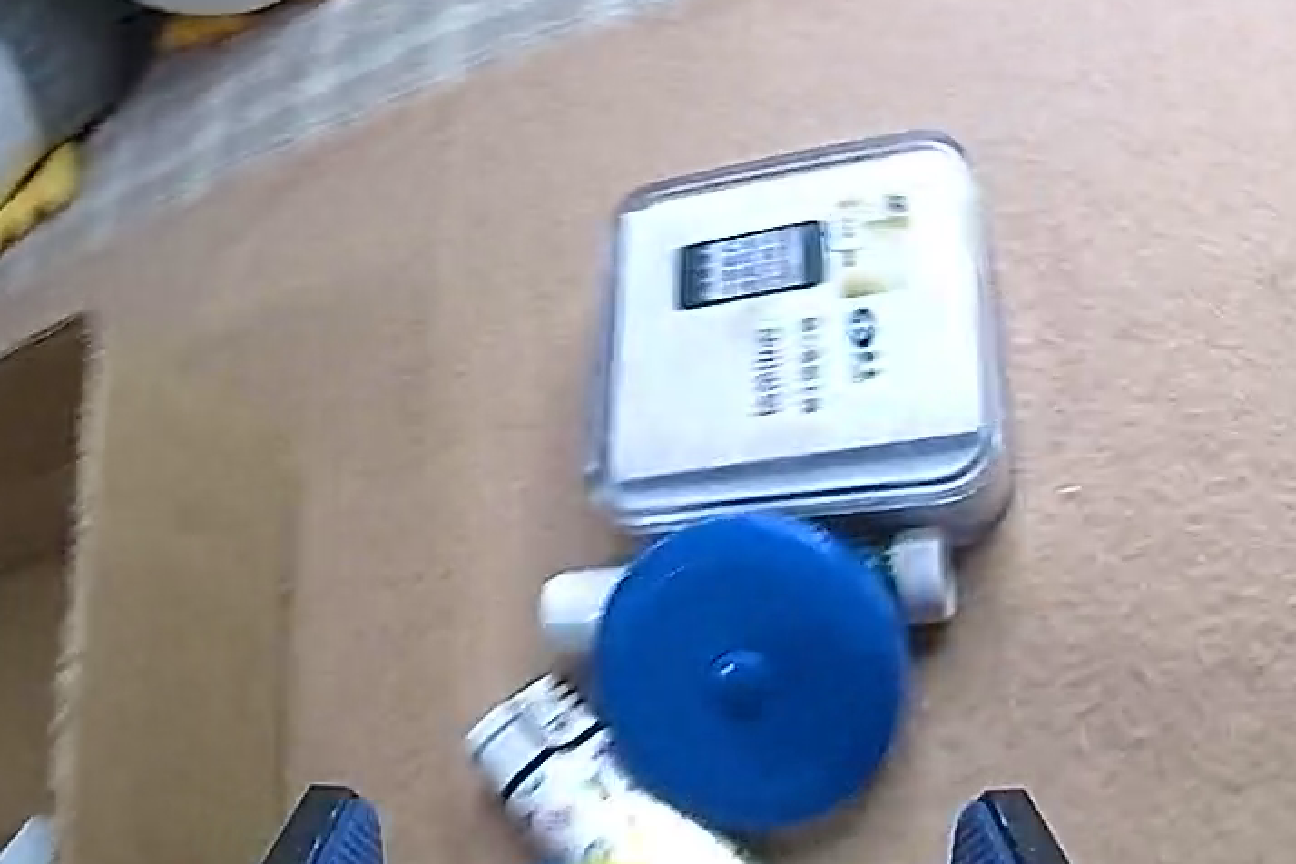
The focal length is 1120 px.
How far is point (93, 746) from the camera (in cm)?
16.5
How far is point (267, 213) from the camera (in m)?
0.299
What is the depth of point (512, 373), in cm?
23.8
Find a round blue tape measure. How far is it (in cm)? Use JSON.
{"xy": [752, 654], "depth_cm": 16.9}
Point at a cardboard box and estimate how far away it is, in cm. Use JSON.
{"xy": [26, 605], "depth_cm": 27.4}
